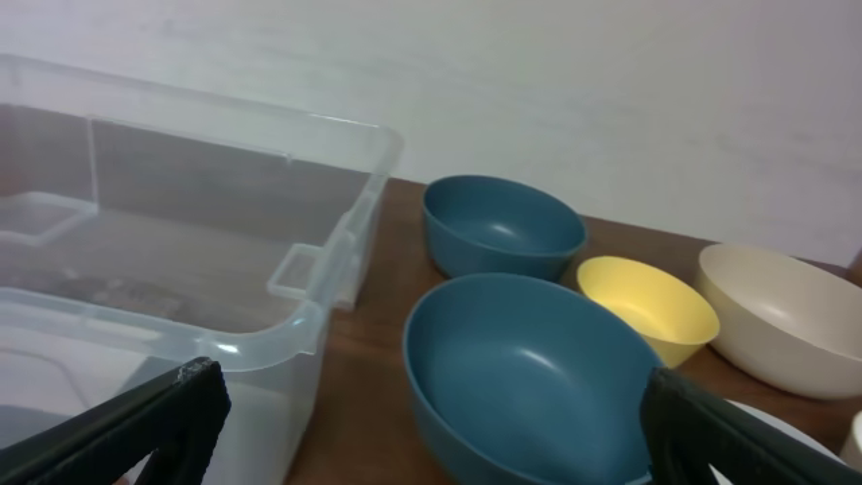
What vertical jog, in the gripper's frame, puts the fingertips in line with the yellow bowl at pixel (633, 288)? Down 15 centimetres.
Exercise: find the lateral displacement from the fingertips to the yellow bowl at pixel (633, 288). Right 20 centimetres.
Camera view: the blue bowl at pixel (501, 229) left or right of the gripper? Right.
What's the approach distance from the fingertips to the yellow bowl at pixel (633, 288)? 30 centimetres.
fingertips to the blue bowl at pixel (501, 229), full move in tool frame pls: Right 8 centimetres, then down 13 centimetres, then forward 39 centimetres.
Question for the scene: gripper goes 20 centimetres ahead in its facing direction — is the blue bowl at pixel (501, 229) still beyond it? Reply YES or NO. YES.
